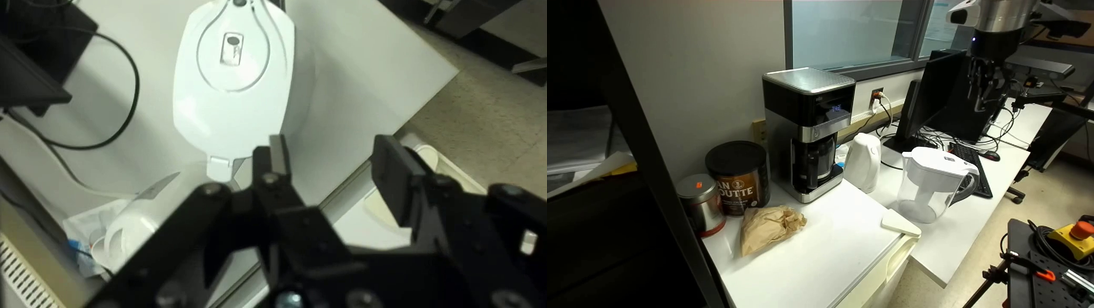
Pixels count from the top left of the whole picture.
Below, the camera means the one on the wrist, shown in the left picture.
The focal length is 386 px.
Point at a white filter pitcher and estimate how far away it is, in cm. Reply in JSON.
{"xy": [234, 103], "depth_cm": 44.7}
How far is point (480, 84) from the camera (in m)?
1.427
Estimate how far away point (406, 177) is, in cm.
13.8
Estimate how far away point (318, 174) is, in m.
0.699
